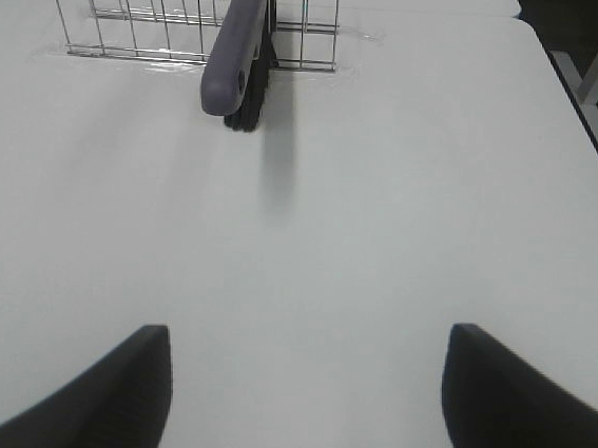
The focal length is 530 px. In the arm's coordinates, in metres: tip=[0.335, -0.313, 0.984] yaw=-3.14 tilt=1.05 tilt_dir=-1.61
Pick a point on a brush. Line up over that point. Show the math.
Brush: at (236, 60)
Spot straight below the gripper: below the picture
Gap right in the picture ≈ -0.038 m
Gap up in the picture ≈ 0.271 m
Picture right, in the arm's axes = (cos(yaw), sin(yaw)) = (cos(-3.14), sin(-3.14)) = (-1.000, -0.002)
Picture up, in the arm's axes = (-sin(yaw), cos(yaw)) = (0.002, -1.000)
Move = gap right × picture right + gap up × picture up = -0.038 × (-1.000, -0.002) + 0.271 × (0.002, -1.000) = (0.039, -0.271) m
Goal = tip + move = (0.335, -0.313) + (0.039, -0.271) = (0.374, -0.584) m
Length of the move = √(0.039² + (-0.271)²) = 0.274 m
Lined up before moving (within 0.02 m)? 0.274 ≥ 0.02, so no
